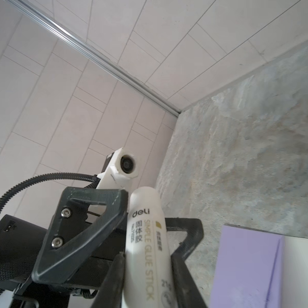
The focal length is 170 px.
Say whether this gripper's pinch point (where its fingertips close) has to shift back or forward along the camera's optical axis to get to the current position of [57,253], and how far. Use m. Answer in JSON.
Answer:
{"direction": "forward", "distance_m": 0.020}

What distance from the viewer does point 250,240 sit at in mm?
314

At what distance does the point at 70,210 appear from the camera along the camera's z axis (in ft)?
0.45

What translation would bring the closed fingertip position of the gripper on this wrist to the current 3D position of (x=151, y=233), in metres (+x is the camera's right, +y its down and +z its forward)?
(0.005, -0.014, 0.005)

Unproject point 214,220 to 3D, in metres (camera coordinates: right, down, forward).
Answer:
(0.138, 0.147, 0.401)

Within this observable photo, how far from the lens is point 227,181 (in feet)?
1.38

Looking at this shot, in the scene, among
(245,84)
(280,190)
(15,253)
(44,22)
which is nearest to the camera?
(15,253)

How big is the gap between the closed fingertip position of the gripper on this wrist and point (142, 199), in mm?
43

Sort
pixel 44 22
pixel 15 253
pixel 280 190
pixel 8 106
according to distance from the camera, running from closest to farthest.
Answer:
pixel 15 253, pixel 280 190, pixel 8 106, pixel 44 22

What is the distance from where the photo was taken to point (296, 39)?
17.07 inches

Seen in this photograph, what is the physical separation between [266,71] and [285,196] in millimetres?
318

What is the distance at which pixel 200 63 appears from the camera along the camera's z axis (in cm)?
58.1

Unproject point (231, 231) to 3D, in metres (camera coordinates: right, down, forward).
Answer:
(0.155, 0.148, 0.351)

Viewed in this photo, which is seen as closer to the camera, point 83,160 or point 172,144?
point 83,160

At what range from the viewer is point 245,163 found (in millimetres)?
400

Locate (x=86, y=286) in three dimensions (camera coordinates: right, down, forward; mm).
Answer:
(-54, 98, 128)

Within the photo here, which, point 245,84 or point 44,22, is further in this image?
point 44,22

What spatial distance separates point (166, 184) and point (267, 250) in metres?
0.39

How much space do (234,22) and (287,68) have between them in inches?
6.27

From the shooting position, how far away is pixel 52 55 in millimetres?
653

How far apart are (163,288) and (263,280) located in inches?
11.68

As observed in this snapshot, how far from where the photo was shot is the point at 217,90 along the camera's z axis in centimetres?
64.3

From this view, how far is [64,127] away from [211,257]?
2.060 feet

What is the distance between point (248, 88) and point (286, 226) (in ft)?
1.14

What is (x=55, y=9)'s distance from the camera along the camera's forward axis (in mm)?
595

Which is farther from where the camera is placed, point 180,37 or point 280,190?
point 180,37

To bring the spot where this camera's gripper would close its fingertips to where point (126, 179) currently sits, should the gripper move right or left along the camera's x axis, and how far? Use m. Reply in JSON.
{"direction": "left", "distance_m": 0.028}
